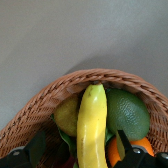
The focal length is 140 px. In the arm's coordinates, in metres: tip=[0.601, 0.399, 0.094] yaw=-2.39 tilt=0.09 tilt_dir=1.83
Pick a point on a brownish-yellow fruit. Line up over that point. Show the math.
Brownish-yellow fruit: at (66, 115)
Going straight down, the gripper lands at: (81, 130)
Offset right in the image ≈ -0.024 m
Offset up in the image ≈ 0.005 m
Image right, in the arm's axes = (cos(yaw), sin(yaw)) = (cos(-2.39), sin(-2.39)) = (-0.731, -0.683)
Image up, in the arm's axes = (-sin(yaw), cos(yaw)) = (0.683, -0.731)
Move = offset right × image right + offset up × image up = -0.024 × (-0.731, -0.683) + 0.005 × (0.683, -0.731) = (0.021, 0.013) m
Target = tip + move = (0.601, 0.399) + (0.021, 0.013) = (0.622, 0.412) m
Length of the move = √(0.021² + 0.013²) = 0.025 m
Lined up before moving (within 0.02 m)? 0.025 ≥ 0.02, so no
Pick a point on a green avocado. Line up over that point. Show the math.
Green avocado: at (127, 112)
Going straight down, the gripper lands at: (81, 130)
Offset right in the image ≈ 0.062 m
Offset up in the image ≈ 0.016 m
Image right, in the arm's axes = (cos(yaw), sin(yaw)) = (cos(-2.39), sin(-2.39)) = (-0.731, -0.683)
Image up, in the arm's axes = (-sin(yaw), cos(yaw)) = (0.683, -0.731)
Move = offset right × image right + offset up × image up = 0.062 × (-0.731, -0.683) + 0.016 × (0.683, -0.731) = (-0.034, -0.054) m
Target = tip + move = (0.601, 0.399) + (-0.034, -0.054) = (0.567, 0.345) m
Length of the move = √((-0.034)² + (-0.054)²) = 0.064 m
Lined up before moving (within 0.02 m)? 0.064 ≥ 0.02, so no
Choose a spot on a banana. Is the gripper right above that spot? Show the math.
Banana: at (92, 125)
Going straight down, the gripper lands at: (81, 130)
Offset right in the image ≈ 0.015 m
Offset up in the image ≈ 0.005 m
Image right, in the arm's axes = (cos(yaw), sin(yaw)) = (cos(-2.39), sin(-2.39)) = (-0.731, -0.683)
Image up, in the arm's axes = (-sin(yaw), cos(yaw)) = (0.683, -0.731)
Move = offset right × image right + offset up × image up = 0.015 × (-0.731, -0.683) + 0.005 × (0.683, -0.731) = (-0.008, -0.014) m
Target = tip + move = (0.601, 0.399) + (-0.008, -0.014) = (0.593, 0.385) m
Length of the move = √((-0.008)² + (-0.014)²) = 0.016 m
Lined up (within 0.02 m)? 0.016 < 0.02, so yes
